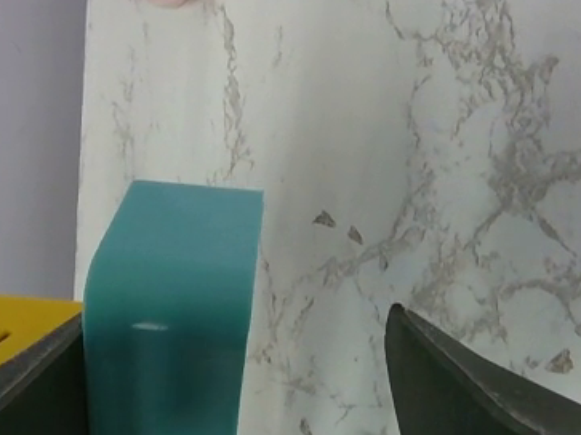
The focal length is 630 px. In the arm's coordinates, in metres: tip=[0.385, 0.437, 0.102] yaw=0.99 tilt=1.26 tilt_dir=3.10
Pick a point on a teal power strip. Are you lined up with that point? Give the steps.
Teal power strip: at (170, 280)
Where the gripper would land if lowered vertically: (481, 313)
Error right in the picture ≈ 0.021 m (measured in the arm's xy plane; from this camera angle, the point appears left of the landing spot)
Error up in the picture ≈ 0.009 m
Picture right, in the arm's axes = (cos(yaw), sin(yaw)) = (cos(0.99), sin(0.99)) = (0.549, 0.836)
Picture up, in the arm's axes = (-sin(yaw), cos(yaw)) = (-0.836, 0.549)
Move = error right * picture right + error up * picture up = 0.021 * (0.549, 0.836) + 0.009 * (-0.836, 0.549) = (0.004, 0.022) m
Target = tip + move = (0.385, 0.437) + (0.004, 0.022) = (0.389, 0.459) m
Distance to move = sqrt(0.004^2 + 0.022^2) = 0.022 m
Lined up (within 0.02 m)? 0.022 >= 0.02, so no
